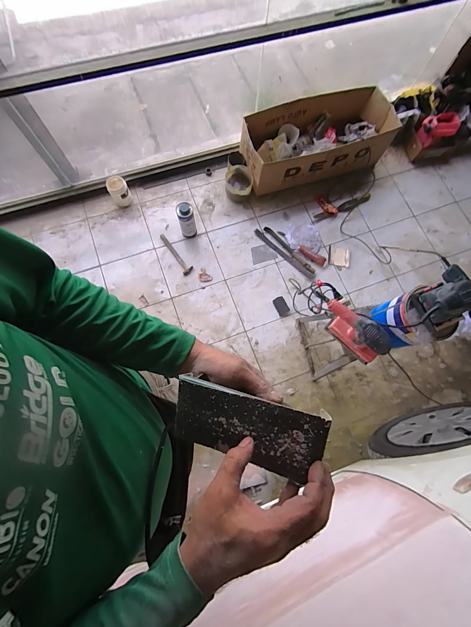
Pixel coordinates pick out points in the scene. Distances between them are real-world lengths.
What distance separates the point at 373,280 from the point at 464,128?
110.9 cm

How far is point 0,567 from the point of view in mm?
178

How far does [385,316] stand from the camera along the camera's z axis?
95.9 centimetres

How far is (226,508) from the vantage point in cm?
26.3

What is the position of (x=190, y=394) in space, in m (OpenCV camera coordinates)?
(-0.055, 0.098, 0.335)

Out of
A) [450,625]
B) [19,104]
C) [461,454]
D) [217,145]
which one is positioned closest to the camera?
[450,625]

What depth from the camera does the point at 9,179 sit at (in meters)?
1.56

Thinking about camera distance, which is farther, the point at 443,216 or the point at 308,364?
the point at 443,216

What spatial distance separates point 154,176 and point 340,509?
6.213 feet

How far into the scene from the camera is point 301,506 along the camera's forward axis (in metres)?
0.26

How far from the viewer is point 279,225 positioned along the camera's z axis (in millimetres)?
1639

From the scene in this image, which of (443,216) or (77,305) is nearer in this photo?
(77,305)

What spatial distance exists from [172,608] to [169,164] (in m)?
1.95

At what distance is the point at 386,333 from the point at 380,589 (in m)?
0.62

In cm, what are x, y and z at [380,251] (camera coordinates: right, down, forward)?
(85.4, -36.3, 163.2)

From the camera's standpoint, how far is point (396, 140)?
181.5 centimetres

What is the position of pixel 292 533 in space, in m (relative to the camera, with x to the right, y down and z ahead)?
(0.053, 0.205, 0.258)

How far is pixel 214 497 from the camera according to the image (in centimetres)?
26.9

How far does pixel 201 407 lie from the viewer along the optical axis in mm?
336

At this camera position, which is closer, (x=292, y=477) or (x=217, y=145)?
(x=292, y=477)

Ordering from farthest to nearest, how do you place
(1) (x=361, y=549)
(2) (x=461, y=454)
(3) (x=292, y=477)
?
1. (2) (x=461, y=454)
2. (1) (x=361, y=549)
3. (3) (x=292, y=477)

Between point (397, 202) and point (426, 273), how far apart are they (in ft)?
1.58

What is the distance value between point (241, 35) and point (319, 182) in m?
0.78
